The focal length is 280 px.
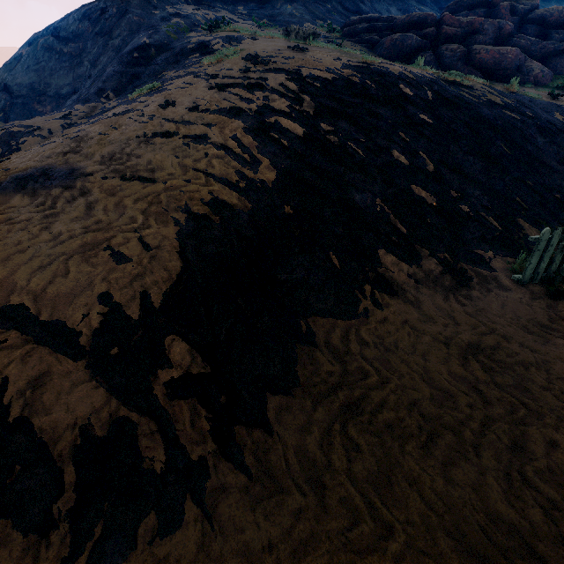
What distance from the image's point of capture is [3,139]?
10.2 meters

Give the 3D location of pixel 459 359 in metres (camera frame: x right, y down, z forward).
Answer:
(2.13, 0.94, 3.38)

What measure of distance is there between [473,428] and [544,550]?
2.81 ft

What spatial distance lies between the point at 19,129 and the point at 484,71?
21.0 metres

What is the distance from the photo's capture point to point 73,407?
6.42 feet

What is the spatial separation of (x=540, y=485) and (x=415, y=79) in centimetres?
1046

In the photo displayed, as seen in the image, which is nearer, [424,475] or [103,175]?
[424,475]

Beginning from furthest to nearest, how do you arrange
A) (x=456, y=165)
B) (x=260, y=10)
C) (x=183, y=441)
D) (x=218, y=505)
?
(x=260, y=10), (x=456, y=165), (x=183, y=441), (x=218, y=505)

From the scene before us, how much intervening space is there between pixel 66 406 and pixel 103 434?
0.34 meters

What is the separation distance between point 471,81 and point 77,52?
72.6 ft

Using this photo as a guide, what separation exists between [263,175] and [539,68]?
64.0 feet

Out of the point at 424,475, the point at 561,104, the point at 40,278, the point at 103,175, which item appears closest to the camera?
the point at 424,475

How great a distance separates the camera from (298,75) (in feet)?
26.1

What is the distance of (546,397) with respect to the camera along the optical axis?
2.89 m

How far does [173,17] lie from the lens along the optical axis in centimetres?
1609

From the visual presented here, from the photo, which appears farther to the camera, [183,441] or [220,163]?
[220,163]

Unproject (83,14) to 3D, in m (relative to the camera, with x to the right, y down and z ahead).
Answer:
(-12.60, -16.95, 17.88)

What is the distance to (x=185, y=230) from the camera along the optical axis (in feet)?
10.7

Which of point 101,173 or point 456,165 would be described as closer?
point 101,173

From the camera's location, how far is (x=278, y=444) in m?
2.37

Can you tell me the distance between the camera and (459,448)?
243cm

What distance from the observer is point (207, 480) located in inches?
77.7

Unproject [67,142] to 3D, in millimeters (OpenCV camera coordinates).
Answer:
(-4378, -2850, 5754)
